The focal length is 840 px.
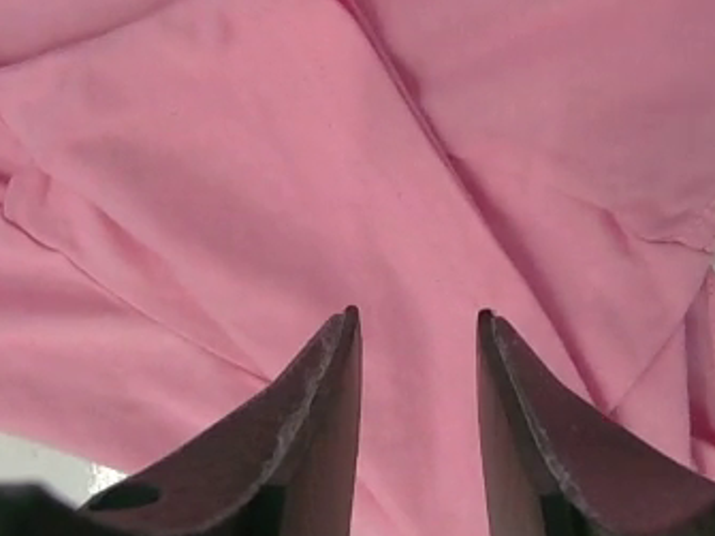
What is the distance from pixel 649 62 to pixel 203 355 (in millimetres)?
155

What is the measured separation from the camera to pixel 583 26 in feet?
0.637

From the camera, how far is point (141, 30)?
0.743ft

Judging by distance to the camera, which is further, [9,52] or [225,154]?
[9,52]

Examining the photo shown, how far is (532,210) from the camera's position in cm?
20.4

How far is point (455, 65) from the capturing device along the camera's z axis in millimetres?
202

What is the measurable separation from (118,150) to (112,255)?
0.041m

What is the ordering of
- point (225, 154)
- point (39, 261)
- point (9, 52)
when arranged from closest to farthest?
point (225, 154), point (9, 52), point (39, 261)

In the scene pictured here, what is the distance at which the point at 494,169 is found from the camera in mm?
204

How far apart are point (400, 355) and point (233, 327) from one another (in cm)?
4.7

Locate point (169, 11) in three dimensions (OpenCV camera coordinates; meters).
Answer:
(-0.050, -0.068, 0.223)

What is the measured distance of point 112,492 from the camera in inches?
3.09

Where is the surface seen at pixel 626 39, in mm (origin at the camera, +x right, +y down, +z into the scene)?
(64, -54, 191)

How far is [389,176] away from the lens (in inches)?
8.34

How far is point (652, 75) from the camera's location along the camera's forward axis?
0.188 metres

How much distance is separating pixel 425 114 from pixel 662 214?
0.204ft

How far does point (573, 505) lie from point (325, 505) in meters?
0.039

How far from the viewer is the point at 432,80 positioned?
0.666 feet

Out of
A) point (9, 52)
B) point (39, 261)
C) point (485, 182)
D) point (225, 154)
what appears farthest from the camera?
point (39, 261)

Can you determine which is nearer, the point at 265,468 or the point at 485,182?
the point at 265,468

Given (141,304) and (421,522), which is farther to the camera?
(141,304)

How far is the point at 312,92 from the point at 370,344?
0.069 metres

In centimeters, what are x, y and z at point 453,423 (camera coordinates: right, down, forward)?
(2.6, 4.2, 22.5)
